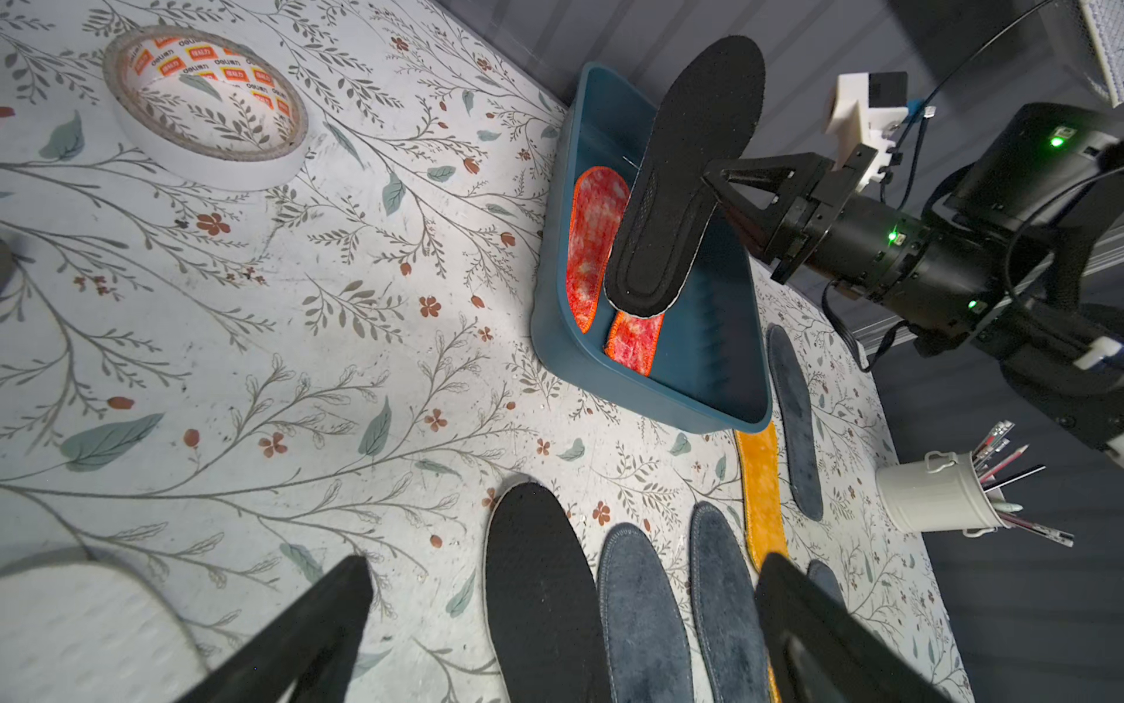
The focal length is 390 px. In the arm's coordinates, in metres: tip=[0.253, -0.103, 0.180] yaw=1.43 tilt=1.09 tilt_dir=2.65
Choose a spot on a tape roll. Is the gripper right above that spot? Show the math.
Tape roll: at (208, 108)
Spot straight below the gripper: (395, 582)
Error right in the picture ≈ -0.165 m
Error up in the picture ≈ 0.244 m
Picture right, in the arm's axes = (cos(yaw), sin(yaw)) = (cos(1.43), sin(1.43)) = (0.140, 0.990)
Picture up, in the arm's axes = (-sin(yaw), cos(yaw)) = (-0.990, 0.140)
Move = error right × picture right + error up × picture up = -0.165 × (0.140, 0.990) + 0.244 × (-0.990, 0.140) = (-0.265, -0.129) m
New position = tip + move = (0.253, -0.103) + (-0.265, -0.129) = (-0.012, -0.232) m
Distance to move = √((-0.265)² + (-0.129)²) = 0.295 m
Lined up (within 0.02 m)? 0.295 ≥ 0.02, so no
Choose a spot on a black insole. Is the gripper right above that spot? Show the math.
Black insole: at (708, 115)
Spot straight below the gripper: (395, 582)
Error right in the picture ≈ 0.143 m
Error up in the picture ≈ 0.306 m
Picture right, in the arm's axes = (cos(yaw), sin(yaw)) = (cos(1.43), sin(1.43)) = (0.140, 0.990)
Picture up, in the arm's axes = (-sin(yaw), cos(yaw)) = (-0.990, 0.140)
Move = error right × picture right + error up × picture up = 0.143 × (0.140, 0.990) + 0.306 × (-0.990, 0.140) = (-0.283, 0.184) m
New position = tip + move = (0.253, -0.103) + (-0.283, 0.184) = (-0.030, 0.081) m
Distance to move = √((-0.283)² + 0.184²) = 0.338 m
Lined up (within 0.02 m)? 0.338 ≥ 0.02, so no
